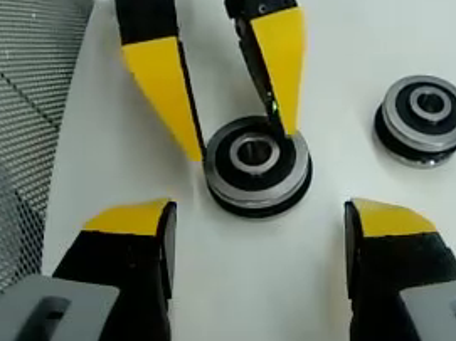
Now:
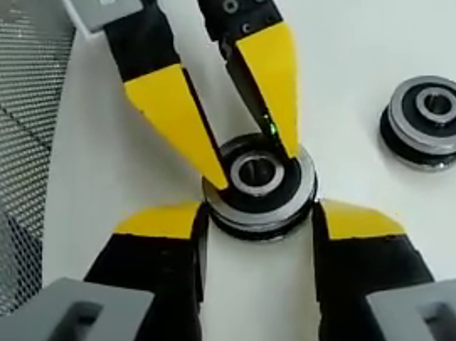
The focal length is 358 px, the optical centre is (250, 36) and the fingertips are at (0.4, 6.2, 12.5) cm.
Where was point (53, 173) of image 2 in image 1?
[59, 148]
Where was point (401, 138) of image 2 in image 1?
[393, 134]
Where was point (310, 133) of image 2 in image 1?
[308, 122]
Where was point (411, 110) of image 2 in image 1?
[404, 107]
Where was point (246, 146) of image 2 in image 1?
[246, 128]
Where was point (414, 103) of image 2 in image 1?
[408, 101]
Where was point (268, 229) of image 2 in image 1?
[262, 207]
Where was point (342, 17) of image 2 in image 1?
[349, 11]
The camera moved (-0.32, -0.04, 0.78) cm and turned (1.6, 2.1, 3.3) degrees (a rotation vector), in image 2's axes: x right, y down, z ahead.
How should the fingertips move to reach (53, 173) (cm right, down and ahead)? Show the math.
Match in image 1: (59, 148)
Lens distortion: too large to triangulate
Depth by eye ≈ 15.0 cm
Right of the camera ≈ -9.9 cm
Down from the camera ≈ 6.9 cm
From the fingertips = (right, down, depth) - fingertips = (-9.9, 6.9, 15.0) - (0.4, 6.2, 12.5) = (-10.3, 0.7, 2.5) cm
Between the fingers? no
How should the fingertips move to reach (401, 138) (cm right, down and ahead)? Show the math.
Match in image 1: (393, 134)
Lens distortion: noticeable, but triangulation still works here
Without the rotation = (393, 134) rotated by (-1.6, -2.1, -3.3) degrees = (385, 135)
Shift in x = 385 - 401 = -16 px
Pixels from centre = 385 - 250 = 135 px
Depth = (focal length · move right - pixels from centre · move ahead) / shift = (358 · (-0.32) - 135 · 0.78) / (-16) = (-114.56 - 105.3) / (-16) = -219.86 / (-16) = 13.7 cm
Right of the camera ≈ 6.4 cm
Down from the camera ≈ 4.3 cm
From the fingertips = (right, down, depth) - fingertips = (6.4, 4.3, 13.7) - (0.4, 6.2, 12.5) = (6.0, -1.9, 1.2) cm
Between the fingers? no
